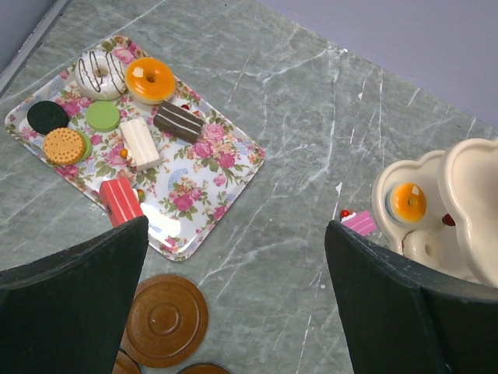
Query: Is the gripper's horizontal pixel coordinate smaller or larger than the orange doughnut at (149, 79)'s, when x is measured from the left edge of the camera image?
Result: larger
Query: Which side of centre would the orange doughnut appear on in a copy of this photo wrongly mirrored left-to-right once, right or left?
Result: right
